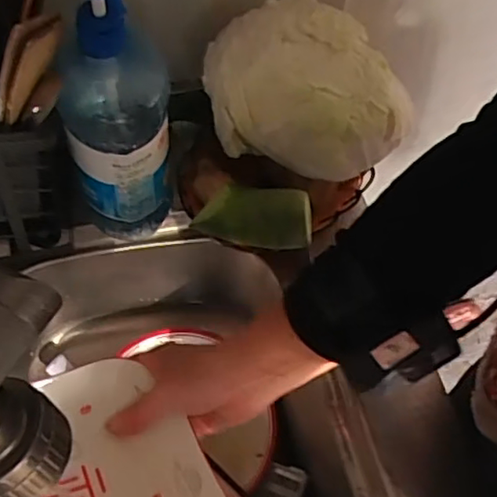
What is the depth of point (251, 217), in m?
0.54
